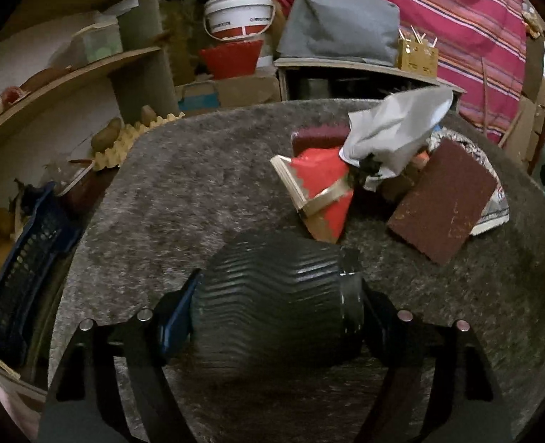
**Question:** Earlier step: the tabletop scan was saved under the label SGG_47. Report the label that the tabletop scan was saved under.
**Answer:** SGG_47

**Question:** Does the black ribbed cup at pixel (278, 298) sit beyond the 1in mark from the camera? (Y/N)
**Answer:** Y

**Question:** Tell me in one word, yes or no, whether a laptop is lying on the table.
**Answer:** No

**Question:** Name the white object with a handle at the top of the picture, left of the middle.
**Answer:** A bucket

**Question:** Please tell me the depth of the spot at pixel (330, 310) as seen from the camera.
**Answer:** 3.2in

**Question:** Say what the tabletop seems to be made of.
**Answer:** It seems to be made of dark speckled stone, like granite.

